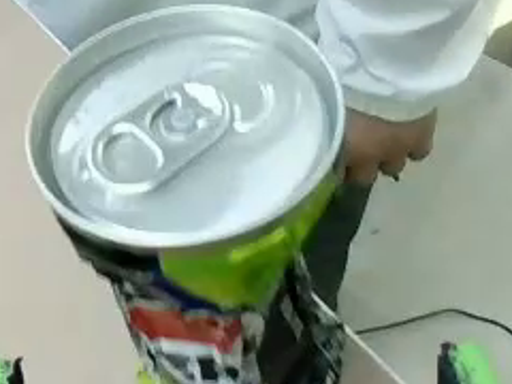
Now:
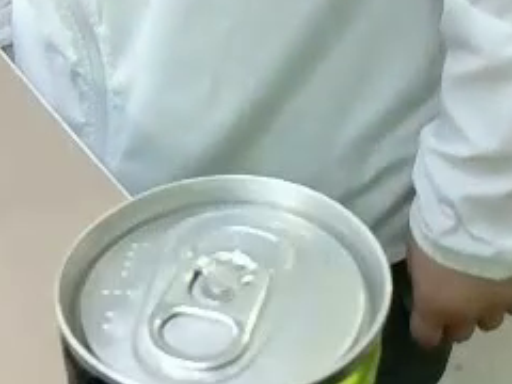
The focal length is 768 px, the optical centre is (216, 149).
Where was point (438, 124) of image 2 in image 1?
out of view
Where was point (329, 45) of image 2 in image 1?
out of view
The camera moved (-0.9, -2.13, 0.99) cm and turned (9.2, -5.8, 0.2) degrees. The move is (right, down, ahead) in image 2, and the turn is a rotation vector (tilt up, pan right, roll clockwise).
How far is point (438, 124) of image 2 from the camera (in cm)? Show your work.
Match in image 1: out of view, so can't triangulate
Estimated depth ≈ 39.0 cm
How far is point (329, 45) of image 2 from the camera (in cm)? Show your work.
Match in image 1: out of view, so can't triangulate
Estimated depth ≈ 36.4 cm
